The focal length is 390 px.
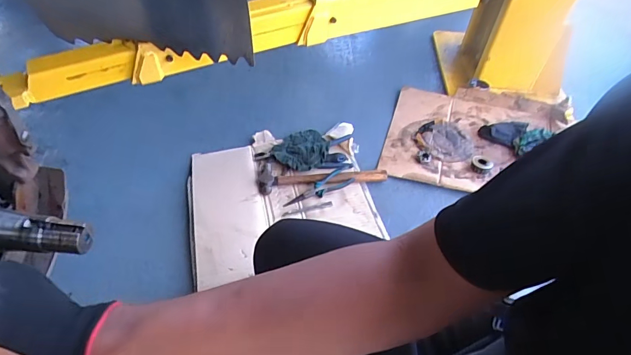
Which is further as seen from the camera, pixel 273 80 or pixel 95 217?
pixel 273 80

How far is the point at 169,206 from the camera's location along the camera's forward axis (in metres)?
1.21

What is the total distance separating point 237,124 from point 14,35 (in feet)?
2.88

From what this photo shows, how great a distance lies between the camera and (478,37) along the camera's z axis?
1.54 meters

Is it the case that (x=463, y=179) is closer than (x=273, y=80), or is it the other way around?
(x=463, y=179)

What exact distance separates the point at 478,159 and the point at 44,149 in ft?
4.17

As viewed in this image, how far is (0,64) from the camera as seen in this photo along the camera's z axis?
1.45 metres

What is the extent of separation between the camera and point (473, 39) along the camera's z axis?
1559 mm

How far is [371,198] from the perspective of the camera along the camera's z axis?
1.03 meters

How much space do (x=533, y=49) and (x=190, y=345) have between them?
56.86 inches

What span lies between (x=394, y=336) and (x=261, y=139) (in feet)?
2.91

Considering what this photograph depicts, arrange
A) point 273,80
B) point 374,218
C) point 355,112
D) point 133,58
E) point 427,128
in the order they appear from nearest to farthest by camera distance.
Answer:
1. point 133,58
2. point 374,218
3. point 427,128
4. point 273,80
5. point 355,112

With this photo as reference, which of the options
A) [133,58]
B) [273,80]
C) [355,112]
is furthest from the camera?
[355,112]

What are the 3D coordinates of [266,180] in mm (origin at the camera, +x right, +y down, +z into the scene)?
(-131, 8, 1031)

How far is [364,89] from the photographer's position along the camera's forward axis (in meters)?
1.81

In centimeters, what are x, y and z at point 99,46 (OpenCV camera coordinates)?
(-42.2, -25.6, 75.9)

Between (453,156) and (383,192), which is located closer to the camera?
(383,192)

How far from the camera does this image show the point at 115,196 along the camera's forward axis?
3.834 ft

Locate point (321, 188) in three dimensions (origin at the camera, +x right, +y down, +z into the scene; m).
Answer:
(0.015, 0.030, 1.030)

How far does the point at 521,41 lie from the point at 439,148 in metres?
0.48

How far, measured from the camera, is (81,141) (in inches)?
51.43

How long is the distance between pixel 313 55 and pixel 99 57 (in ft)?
2.95

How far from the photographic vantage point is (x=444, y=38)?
1770 millimetres
